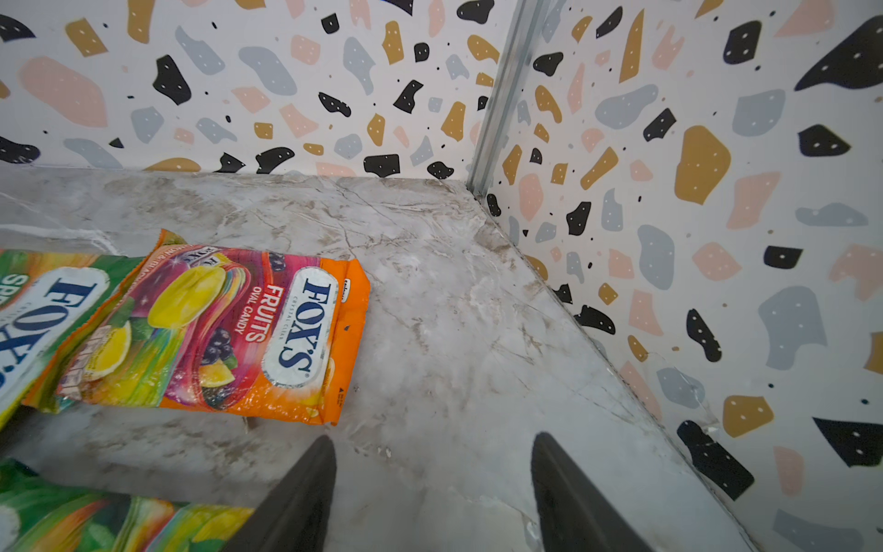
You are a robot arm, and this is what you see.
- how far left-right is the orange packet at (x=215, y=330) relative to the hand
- left 13.4 centimeters
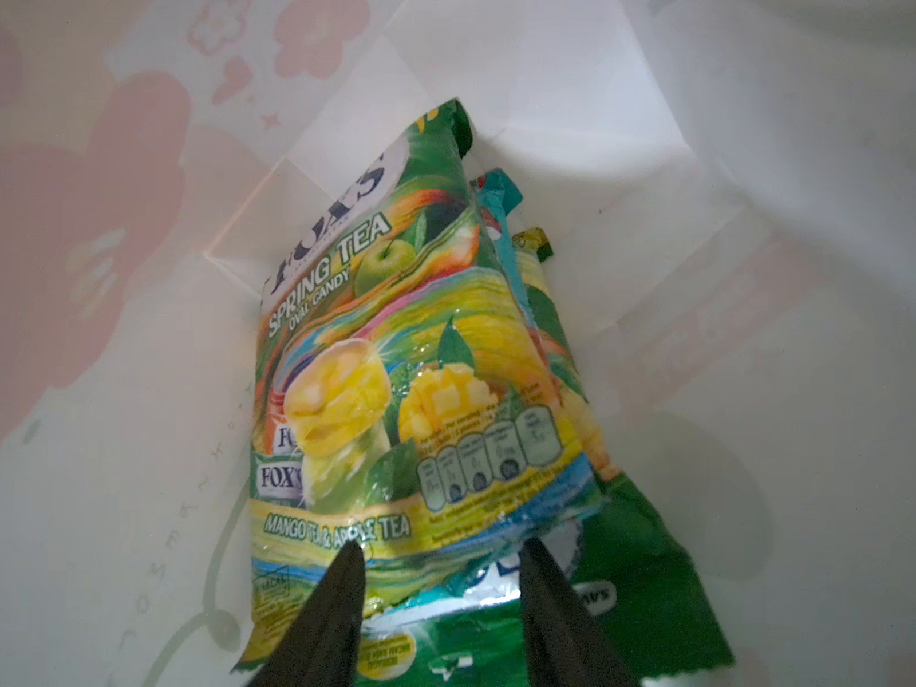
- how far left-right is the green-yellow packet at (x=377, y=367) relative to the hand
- left 2.0 centimeters
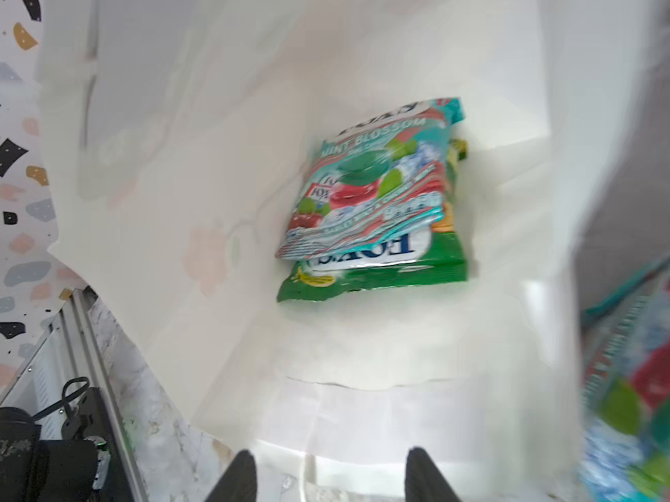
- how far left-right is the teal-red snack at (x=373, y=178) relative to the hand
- right 3.7 centimeters
